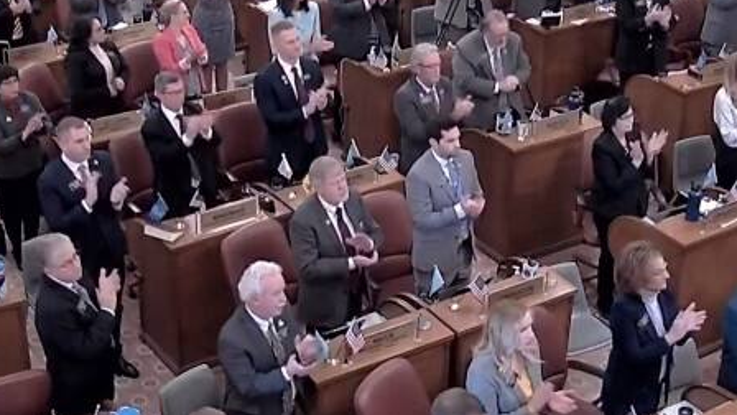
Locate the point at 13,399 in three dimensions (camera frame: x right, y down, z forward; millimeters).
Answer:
(-1650, 891, 6080)

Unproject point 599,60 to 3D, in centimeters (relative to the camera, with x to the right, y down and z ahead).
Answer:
(197, -126, 1113)

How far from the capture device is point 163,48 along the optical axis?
9.52 meters

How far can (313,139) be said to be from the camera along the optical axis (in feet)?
28.8

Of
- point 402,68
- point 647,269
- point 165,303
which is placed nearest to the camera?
point 647,269

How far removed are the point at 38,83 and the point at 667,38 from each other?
16.4ft

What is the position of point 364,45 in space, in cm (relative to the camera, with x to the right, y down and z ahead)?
(-3, -130, 1045)

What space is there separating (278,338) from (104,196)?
6.23 ft

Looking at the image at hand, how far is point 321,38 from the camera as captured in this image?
1021cm

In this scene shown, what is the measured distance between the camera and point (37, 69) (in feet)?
31.1

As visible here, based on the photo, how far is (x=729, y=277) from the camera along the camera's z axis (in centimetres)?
807

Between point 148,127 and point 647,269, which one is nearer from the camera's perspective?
point 647,269

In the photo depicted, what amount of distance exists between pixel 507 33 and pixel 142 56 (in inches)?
114

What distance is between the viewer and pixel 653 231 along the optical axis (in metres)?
7.81

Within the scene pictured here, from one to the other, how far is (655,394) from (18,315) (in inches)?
132

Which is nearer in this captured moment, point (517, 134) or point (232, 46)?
point (517, 134)

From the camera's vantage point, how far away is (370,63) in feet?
32.7

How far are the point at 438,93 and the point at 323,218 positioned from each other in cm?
173

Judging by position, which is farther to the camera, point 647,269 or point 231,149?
point 231,149

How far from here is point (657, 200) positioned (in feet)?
30.9

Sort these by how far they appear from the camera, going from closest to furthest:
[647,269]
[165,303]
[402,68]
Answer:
[647,269] < [165,303] < [402,68]

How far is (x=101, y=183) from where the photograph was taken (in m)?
7.55

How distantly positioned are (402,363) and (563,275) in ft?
4.83
